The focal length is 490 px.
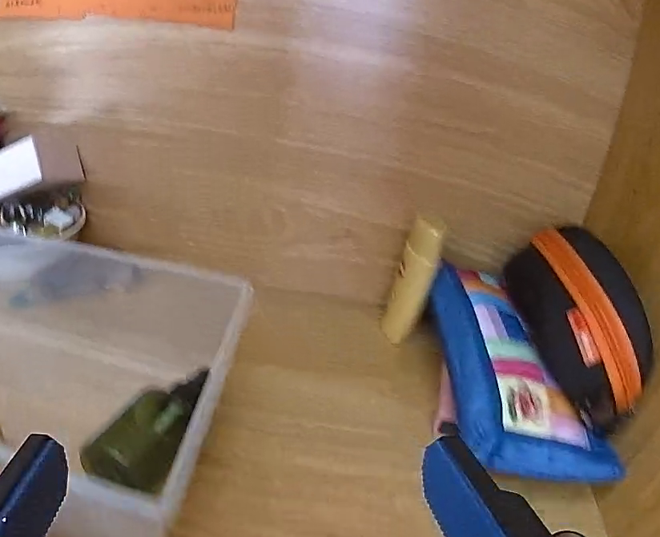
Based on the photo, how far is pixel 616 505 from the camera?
0.267m

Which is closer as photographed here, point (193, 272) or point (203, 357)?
point (193, 272)

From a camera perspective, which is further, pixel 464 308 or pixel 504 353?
pixel 464 308

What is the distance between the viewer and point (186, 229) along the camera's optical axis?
404mm

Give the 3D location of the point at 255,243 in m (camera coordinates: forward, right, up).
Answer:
(0.412, -0.062, 0.021)

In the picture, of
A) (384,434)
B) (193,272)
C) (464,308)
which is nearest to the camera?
(193,272)

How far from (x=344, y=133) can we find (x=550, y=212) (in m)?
0.187

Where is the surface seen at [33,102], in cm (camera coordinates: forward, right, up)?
(35.0, -24.3, 14.8)

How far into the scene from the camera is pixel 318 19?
1.092 ft

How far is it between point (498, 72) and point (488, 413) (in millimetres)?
249

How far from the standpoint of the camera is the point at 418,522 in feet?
0.821

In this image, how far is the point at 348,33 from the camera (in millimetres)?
338

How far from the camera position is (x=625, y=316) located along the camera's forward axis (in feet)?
0.861

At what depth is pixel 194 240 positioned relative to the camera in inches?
16.11

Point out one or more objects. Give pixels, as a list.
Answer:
- clear bin (203, 373)

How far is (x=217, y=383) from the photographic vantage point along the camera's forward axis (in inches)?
8.35

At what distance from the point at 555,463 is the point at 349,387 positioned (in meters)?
0.152

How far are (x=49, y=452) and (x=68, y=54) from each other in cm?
36.0
